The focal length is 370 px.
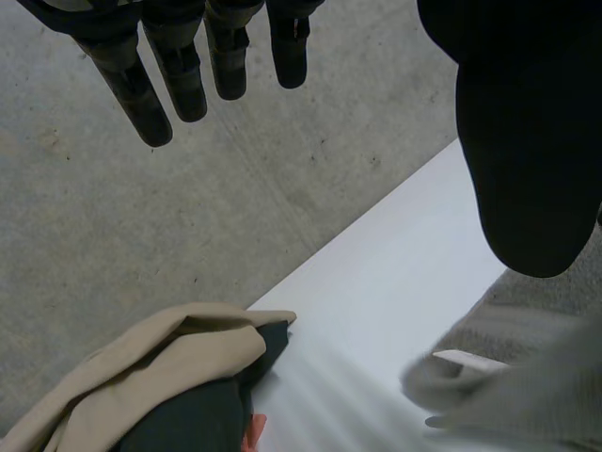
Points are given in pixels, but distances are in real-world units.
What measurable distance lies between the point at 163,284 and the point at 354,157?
0.432 metres

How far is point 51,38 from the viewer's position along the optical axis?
21.73 inches

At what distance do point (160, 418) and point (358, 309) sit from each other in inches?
9.48

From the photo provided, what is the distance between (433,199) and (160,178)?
0.452m

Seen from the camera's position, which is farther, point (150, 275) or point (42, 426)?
point (150, 275)

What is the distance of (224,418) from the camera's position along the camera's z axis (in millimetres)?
292

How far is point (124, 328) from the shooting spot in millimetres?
608

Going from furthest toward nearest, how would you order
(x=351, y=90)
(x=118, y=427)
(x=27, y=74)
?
(x=351, y=90) > (x=27, y=74) > (x=118, y=427)

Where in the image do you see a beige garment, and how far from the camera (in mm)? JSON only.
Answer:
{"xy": [142, 368], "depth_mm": 348}

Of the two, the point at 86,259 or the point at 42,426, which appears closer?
the point at 42,426

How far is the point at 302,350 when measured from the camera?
17.02 inches

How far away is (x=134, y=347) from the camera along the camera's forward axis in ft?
1.167

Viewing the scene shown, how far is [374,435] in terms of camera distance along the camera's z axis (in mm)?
275

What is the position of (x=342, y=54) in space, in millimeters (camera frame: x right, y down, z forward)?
(80, -344, 723)

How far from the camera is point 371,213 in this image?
2.386ft

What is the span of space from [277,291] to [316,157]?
265 millimetres

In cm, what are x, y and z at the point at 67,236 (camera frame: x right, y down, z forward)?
(-36.6, 1.2, 57.2)

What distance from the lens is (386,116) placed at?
0.765m
